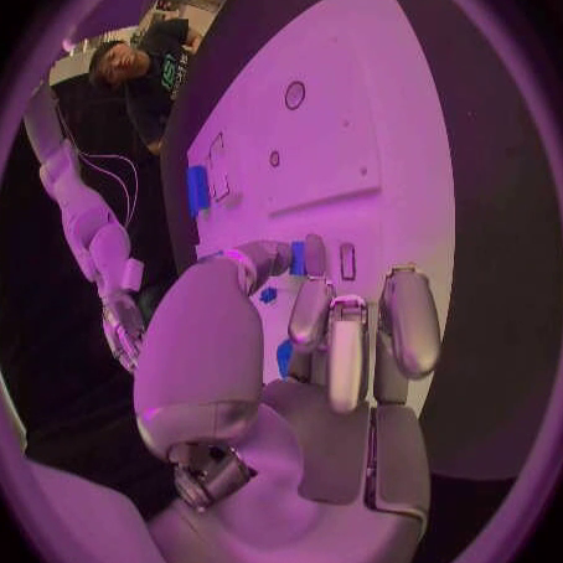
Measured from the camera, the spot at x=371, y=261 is 11 cm away.
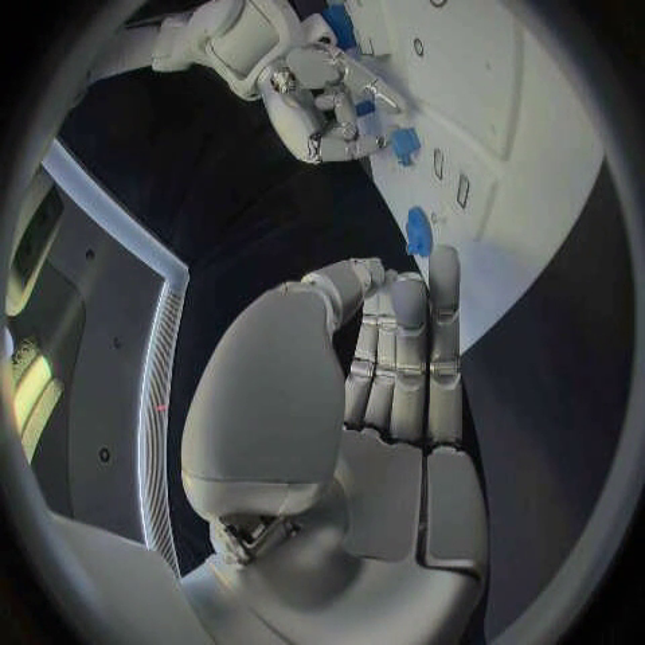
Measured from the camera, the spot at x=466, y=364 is 20 cm away.
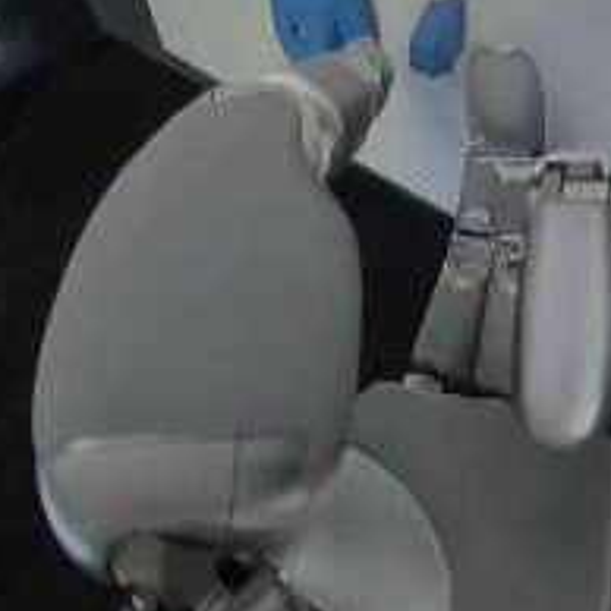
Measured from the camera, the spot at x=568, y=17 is 10 cm away.
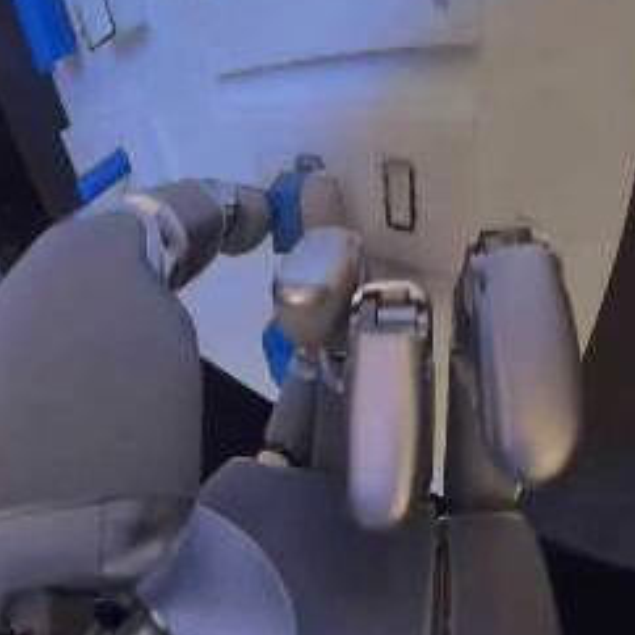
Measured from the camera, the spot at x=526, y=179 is 10 cm away.
